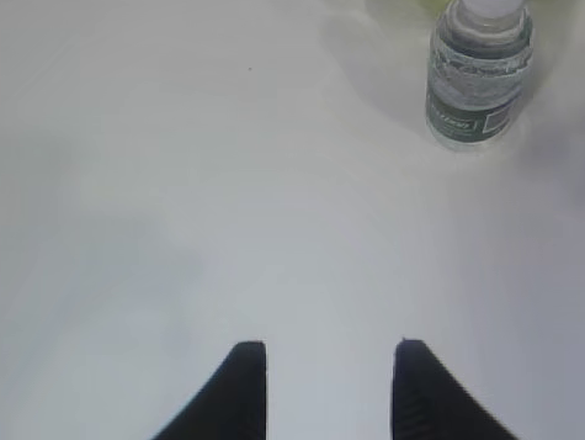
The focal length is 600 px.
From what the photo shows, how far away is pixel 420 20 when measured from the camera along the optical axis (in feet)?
1.553

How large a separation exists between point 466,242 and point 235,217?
17.2 centimetres

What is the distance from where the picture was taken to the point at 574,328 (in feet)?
1.300

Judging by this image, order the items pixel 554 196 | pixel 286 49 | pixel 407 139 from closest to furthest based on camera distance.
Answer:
pixel 554 196 < pixel 407 139 < pixel 286 49

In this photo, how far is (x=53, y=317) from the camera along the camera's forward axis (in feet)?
1.559

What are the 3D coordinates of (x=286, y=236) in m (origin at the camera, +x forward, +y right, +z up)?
(0.452, -0.005, -0.012)

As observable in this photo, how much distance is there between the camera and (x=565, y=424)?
38.4 cm

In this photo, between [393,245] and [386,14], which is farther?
[386,14]

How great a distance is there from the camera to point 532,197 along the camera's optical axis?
1.386 ft

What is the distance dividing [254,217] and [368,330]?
121 mm

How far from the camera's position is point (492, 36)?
30.7cm

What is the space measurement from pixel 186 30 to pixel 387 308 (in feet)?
0.935

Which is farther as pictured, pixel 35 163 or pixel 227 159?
pixel 35 163

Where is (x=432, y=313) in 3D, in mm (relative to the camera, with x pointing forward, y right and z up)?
(417, 98, -65)

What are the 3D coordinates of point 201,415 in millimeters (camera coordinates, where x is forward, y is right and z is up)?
(88, -13, -28)

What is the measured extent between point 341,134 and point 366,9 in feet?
0.354

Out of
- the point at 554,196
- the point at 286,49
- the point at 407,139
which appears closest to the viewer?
the point at 554,196

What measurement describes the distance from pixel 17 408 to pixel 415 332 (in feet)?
0.987

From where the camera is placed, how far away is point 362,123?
462 mm

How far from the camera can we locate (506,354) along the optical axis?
0.401m

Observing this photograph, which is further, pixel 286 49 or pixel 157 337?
pixel 286 49

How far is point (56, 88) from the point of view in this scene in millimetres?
526

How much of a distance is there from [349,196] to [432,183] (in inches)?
2.44
